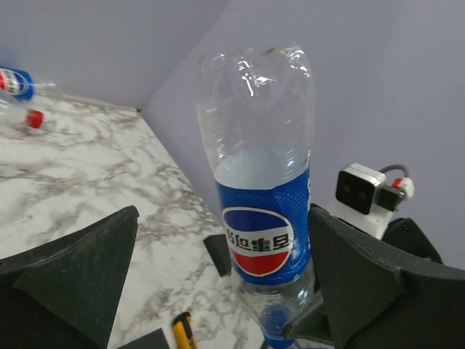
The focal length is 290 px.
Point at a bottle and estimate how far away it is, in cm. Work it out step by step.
Pixel: (17, 83)
Edge pixels: (25, 100), (31, 77)
Size in the image = sqrt((31 - 25)**2 + (100 - 77)**2) = 24 px
Physical size ~ 4.6 cm
Depth = focal length * physical size / size in the image = 290 * 4.6 / 24 = 55.6 cm
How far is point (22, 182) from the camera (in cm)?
44.6
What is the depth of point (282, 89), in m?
0.138
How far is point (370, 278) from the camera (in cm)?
8.2
